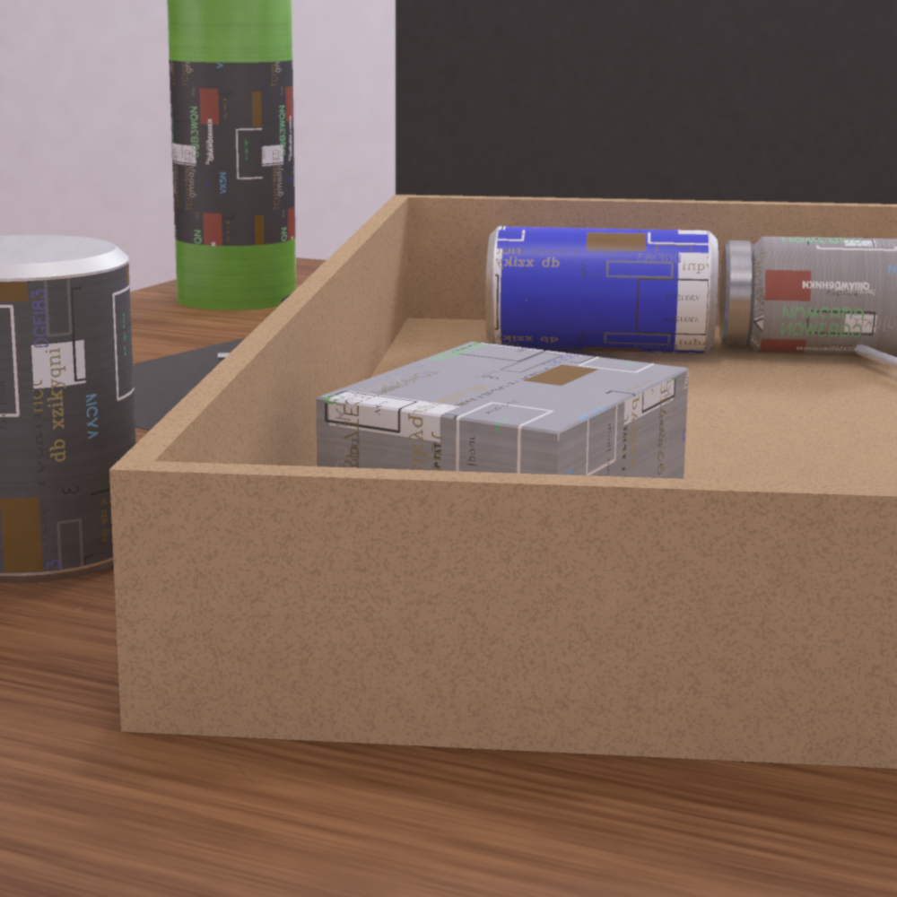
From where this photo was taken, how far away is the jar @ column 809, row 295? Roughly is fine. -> 3 ft.
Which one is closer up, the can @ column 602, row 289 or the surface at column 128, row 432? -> The surface at column 128, row 432.
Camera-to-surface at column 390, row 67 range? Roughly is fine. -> 13 ft.
